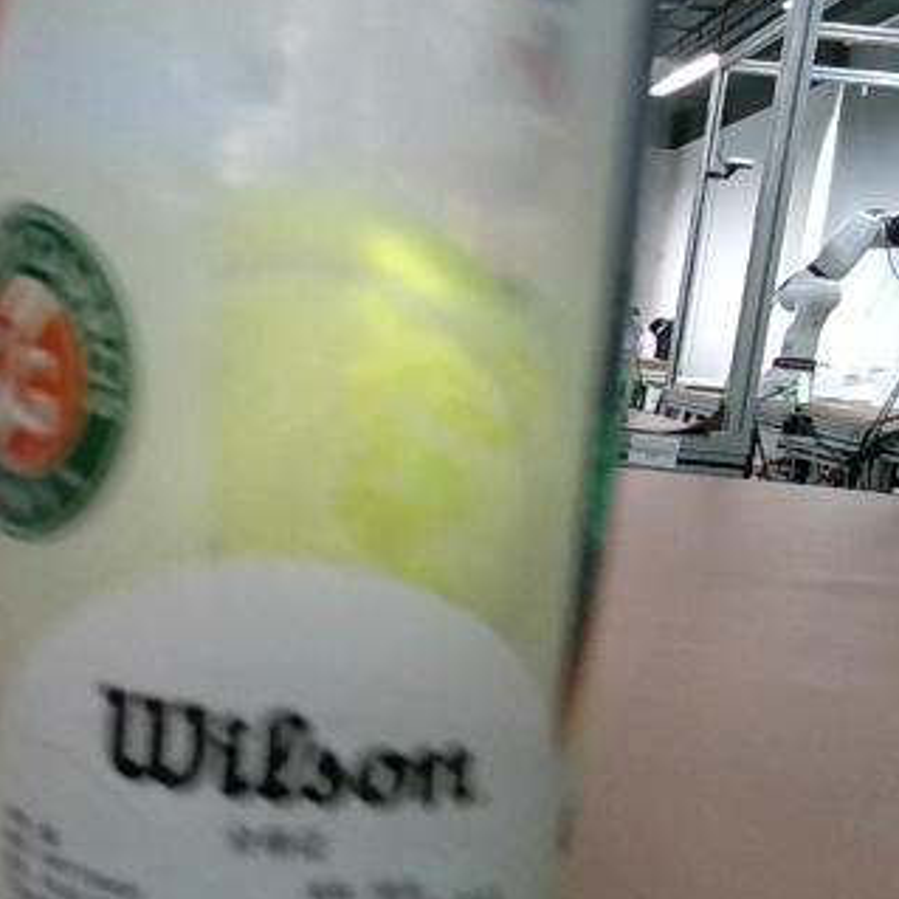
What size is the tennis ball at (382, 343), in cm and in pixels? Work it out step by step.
Real span ≈ 3.0 cm
Opposite edges: (354, 564), (400, 214)
Apparent span = √((400 - 354)² + (564 - 214)²) = 353 px
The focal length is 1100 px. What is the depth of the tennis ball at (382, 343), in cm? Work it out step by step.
Distance from the camera = focal length × real span / apparent span = 1100 × 3.0 / 353 = 9.3 cm
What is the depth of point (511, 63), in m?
0.094
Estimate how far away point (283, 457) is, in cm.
9.4
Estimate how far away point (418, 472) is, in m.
0.097
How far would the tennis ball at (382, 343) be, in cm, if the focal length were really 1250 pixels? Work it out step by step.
Distance from the camera = focal length × real span / apparent span = 1250 × 3.0 / 353 = 10.6 cm
